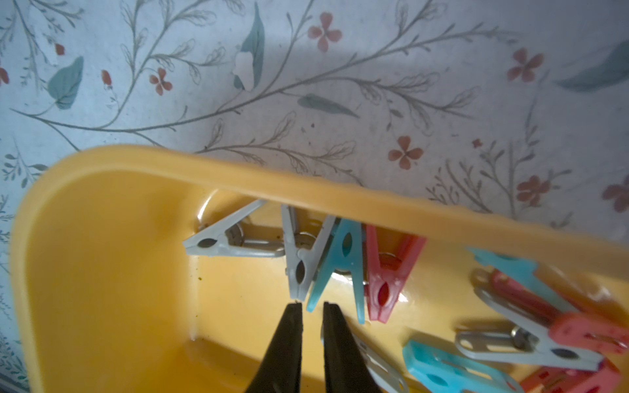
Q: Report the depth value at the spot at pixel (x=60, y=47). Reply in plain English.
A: From where the picture was taken, the spot at pixel (x=60, y=47) is about 0.121 meters away.
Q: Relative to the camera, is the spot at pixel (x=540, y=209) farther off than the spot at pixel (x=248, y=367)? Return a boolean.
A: False
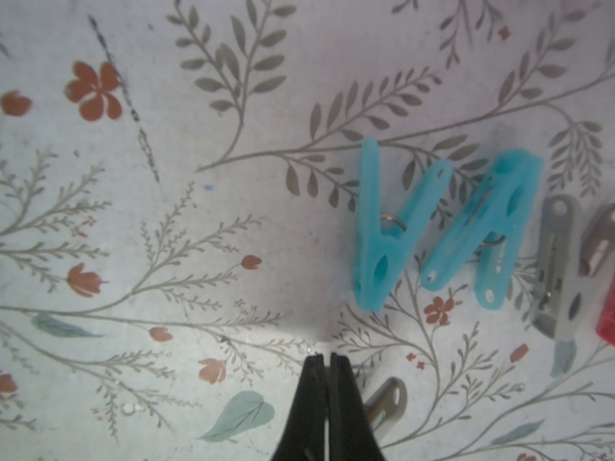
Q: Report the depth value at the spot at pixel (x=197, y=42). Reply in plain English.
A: From where the picture was taken, the spot at pixel (x=197, y=42) is about 0.082 meters away.
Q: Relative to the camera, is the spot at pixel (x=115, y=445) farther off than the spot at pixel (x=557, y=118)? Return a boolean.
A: True
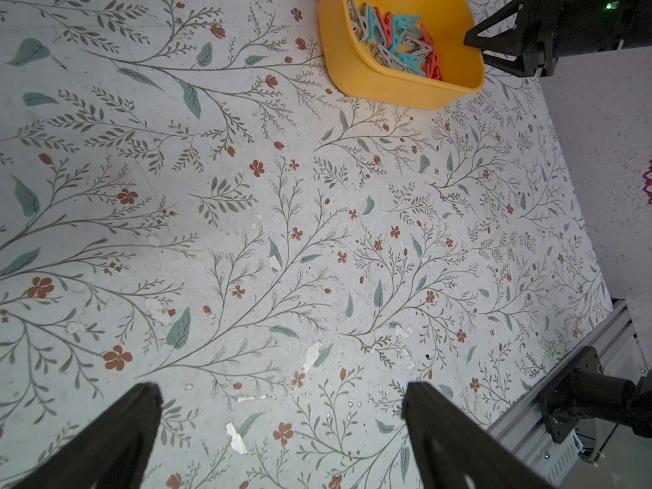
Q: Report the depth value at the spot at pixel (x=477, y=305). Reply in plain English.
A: From where the picture was taken, the spot at pixel (x=477, y=305) is about 0.429 meters away.
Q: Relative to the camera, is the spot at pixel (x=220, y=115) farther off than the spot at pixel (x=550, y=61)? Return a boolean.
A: False
